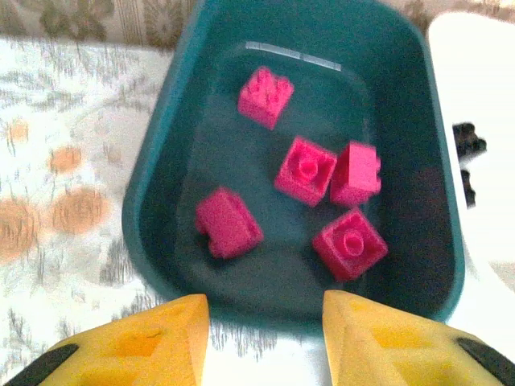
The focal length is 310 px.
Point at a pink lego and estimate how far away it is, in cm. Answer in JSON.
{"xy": [224, 217], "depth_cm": 17.4}
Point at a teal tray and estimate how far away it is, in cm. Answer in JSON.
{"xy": [355, 59], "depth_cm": 26.8}
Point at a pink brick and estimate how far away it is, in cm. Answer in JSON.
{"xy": [349, 245], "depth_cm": 19.6}
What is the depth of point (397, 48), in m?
0.241
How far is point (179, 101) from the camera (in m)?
0.175
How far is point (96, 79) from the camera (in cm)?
23.6
